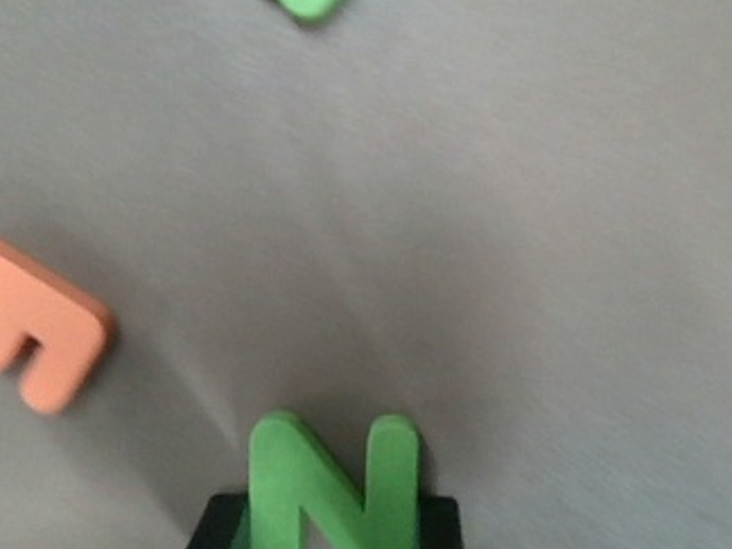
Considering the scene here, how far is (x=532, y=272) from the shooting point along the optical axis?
0.157 meters

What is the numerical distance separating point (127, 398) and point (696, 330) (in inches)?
4.12

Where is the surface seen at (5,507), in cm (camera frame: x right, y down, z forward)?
(-6.7, 4.3, 16.6)

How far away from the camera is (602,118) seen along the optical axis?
152 millimetres

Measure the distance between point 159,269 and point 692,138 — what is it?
98 mm

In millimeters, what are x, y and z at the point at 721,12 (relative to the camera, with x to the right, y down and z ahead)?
(62, -46, 149)

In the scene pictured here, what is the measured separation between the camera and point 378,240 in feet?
0.513

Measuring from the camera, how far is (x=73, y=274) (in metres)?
0.158

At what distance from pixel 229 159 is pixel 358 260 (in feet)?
0.095

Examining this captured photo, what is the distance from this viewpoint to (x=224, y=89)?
153 millimetres

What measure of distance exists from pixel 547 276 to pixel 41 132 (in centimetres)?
9.3

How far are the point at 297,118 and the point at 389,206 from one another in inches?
0.88

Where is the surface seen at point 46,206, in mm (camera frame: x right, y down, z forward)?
(-57, -12, 156)

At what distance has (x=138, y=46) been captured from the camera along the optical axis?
0.497 ft

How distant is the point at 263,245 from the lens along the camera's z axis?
0.157m

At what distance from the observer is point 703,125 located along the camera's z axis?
5.99 inches

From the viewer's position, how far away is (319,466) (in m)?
0.155

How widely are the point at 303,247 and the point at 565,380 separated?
2.11 inches
